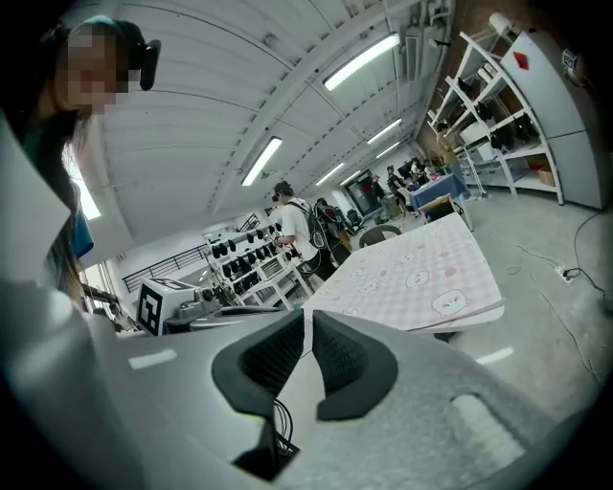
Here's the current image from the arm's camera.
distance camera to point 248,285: 8.9ft
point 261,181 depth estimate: 11.6ft
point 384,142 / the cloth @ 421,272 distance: 20.0ft
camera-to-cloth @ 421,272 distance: 1.3ft
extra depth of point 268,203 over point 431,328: 14.4ft
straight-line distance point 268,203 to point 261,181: 3.7ft
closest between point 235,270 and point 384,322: Point 384,322
